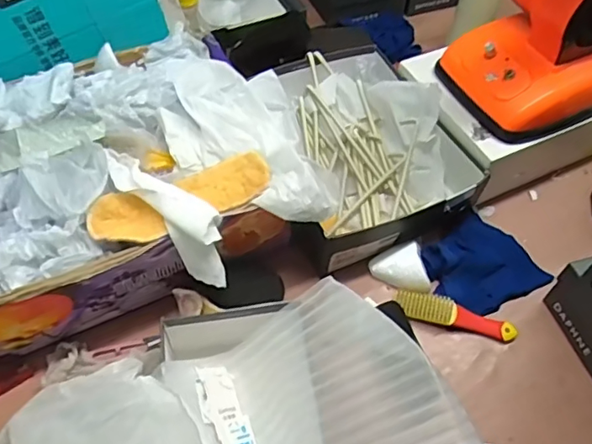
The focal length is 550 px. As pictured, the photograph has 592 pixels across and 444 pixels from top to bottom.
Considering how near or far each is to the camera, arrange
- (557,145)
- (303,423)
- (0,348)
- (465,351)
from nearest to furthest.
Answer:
(303,423) < (0,348) < (465,351) < (557,145)

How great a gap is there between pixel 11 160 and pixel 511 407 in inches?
25.90

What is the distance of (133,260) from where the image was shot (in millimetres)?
601

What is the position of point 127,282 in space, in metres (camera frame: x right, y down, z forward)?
(-0.193, 0.069, 0.644)

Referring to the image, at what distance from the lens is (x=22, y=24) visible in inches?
27.36

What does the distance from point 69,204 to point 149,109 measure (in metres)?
0.159

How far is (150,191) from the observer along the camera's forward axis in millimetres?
606

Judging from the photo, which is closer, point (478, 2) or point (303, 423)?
point (303, 423)

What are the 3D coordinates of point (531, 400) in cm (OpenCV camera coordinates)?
(28.0, 21.3, 65.1)

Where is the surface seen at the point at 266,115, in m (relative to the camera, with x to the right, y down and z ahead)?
(-0.035, -0.127, 0.662)

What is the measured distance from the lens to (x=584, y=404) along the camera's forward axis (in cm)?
65.4

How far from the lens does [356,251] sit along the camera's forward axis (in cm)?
72.8

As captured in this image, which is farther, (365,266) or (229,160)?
(365,266)

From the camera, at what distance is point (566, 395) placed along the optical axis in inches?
25.70

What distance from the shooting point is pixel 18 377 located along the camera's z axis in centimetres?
65.3

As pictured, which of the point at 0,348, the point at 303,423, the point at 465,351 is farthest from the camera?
the point at 465,351

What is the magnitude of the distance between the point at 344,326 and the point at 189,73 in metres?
0.352

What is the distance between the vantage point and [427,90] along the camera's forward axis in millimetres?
789

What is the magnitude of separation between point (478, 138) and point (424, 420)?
398mm

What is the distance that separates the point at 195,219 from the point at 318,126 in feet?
1.006

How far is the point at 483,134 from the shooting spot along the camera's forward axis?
74.7 cm

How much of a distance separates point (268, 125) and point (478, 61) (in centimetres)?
31.3

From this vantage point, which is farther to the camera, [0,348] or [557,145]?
[557,145]
